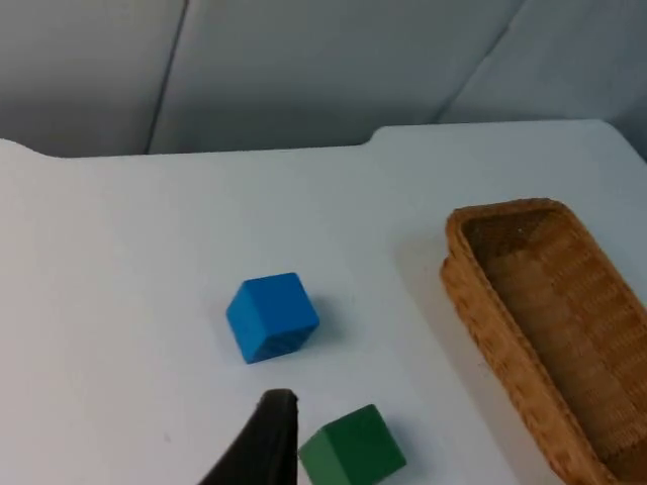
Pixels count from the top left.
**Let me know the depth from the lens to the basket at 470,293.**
0.594m

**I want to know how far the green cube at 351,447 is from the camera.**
0.438m

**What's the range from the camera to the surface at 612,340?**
0.653m

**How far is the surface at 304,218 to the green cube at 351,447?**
0.264m

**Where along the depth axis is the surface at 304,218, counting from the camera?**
0.635m

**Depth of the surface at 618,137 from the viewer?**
0.998m

